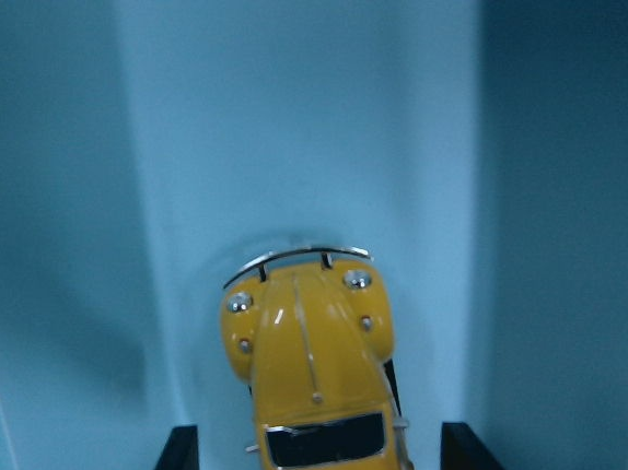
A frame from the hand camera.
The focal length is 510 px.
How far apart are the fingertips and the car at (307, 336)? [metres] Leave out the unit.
0.054
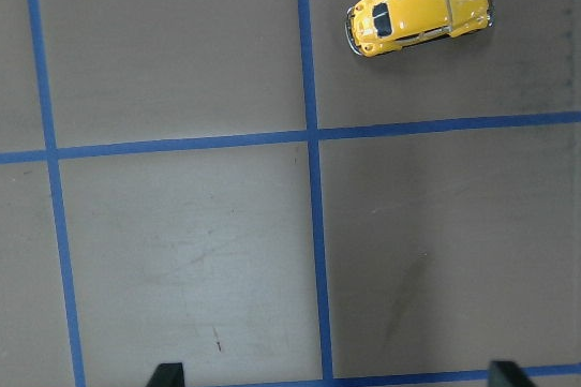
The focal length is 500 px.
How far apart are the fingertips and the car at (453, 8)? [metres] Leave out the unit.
0.338
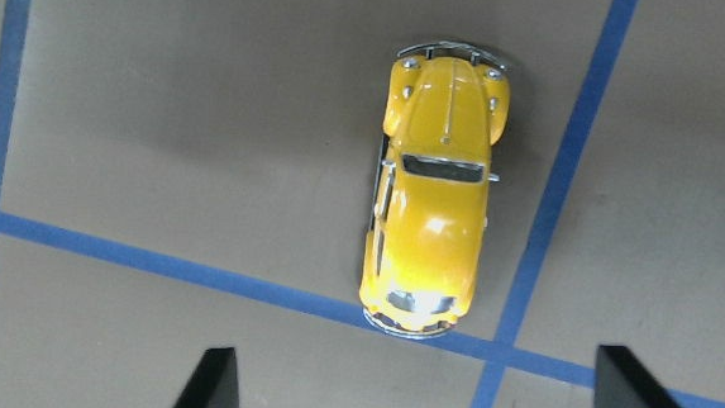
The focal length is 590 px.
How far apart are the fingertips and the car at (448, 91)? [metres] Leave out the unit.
0.098
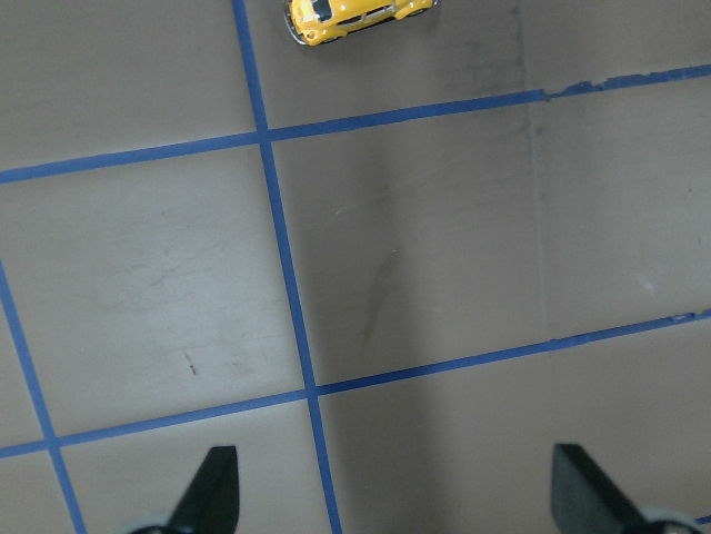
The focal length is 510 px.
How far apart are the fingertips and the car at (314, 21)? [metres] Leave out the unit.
0.347
